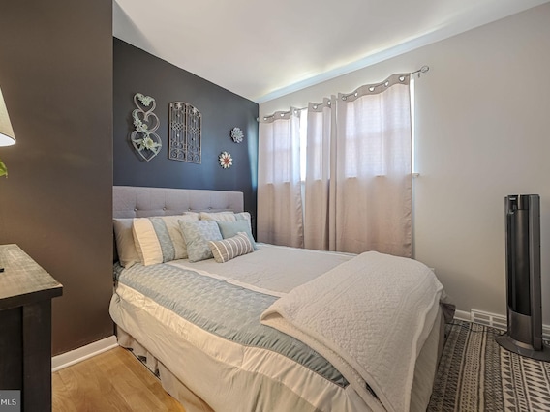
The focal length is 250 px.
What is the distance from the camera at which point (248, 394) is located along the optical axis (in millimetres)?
929

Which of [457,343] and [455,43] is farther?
[455,43]

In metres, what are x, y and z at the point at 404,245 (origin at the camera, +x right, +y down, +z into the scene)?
(1.31, 0.40, 2.62)

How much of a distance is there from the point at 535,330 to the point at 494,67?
2.12m

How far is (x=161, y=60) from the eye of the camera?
2.67 meters

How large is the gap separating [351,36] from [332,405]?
285 cm

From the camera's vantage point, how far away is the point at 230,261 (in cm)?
202

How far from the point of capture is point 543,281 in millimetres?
2067

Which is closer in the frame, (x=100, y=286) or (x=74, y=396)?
(x=74, y=396)

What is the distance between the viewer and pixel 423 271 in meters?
1.77

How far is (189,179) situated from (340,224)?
1880 millimetres

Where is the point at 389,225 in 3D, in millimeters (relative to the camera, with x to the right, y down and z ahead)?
(1197, 208, 2685)

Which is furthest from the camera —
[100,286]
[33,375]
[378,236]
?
[378,236]

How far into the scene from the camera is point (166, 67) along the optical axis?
8.89 feet

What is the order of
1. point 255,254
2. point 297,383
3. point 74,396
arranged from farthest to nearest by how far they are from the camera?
point 255,254 → point 74,396 → point 297,383

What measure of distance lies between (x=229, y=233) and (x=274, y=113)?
2105 millimetres

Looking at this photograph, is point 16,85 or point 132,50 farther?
point 132,50

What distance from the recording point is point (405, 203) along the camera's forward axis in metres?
2.61

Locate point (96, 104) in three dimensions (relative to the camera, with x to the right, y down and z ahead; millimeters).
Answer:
(-1318, -744, 1766)

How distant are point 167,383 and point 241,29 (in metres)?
2.81

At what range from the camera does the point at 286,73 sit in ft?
10.2

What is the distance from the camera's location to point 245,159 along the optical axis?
12.2ft

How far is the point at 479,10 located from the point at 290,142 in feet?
6.86
